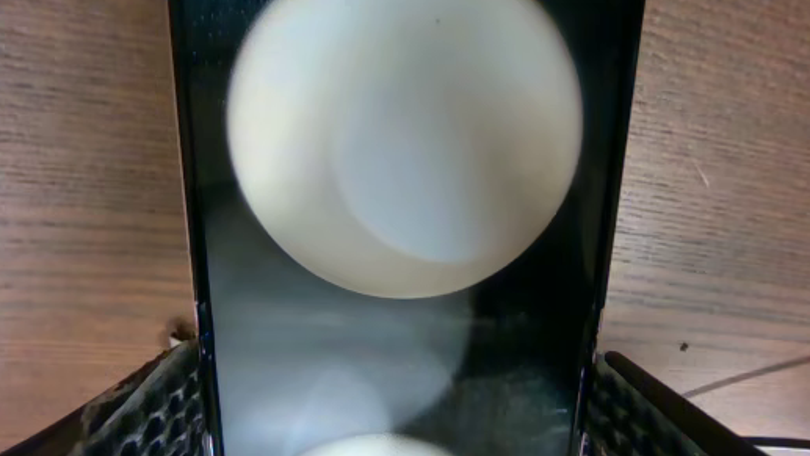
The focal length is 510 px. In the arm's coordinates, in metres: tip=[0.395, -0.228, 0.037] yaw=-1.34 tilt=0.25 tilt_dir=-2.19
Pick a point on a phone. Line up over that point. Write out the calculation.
Phone: pixel (453, 370)
Going straight down, the gripper lands at: (401, 377)
Gap right in the picture ≈ 0.008 m
Gap up in the picture ≈ 0.008 m
Picture right, in the arm's axes = (cos(yaw), sin(yaw)) = (cos(-1.34), sin(-1.34)) = (0.229, -0.973)
Picture up, in the arm's axes = (-sin(yaw), cos(yaw)) = (0.973, 0.229)
Move = gap right · picture right + gap up · picture up = 0.008 · (0.229, -0.973) + 0.008 · (0.973, 0.229) = (0.010, -0.006) m
New position = tip + move = (0.395, -0.228) + (0.010, -0.006) = (0.405, -0.234) m
Length of the move = √(0.010² + (-0.006)²) = 0.012 m
Lined up before the move (within 0.02 m)? 0.012 < 0.02, so yes
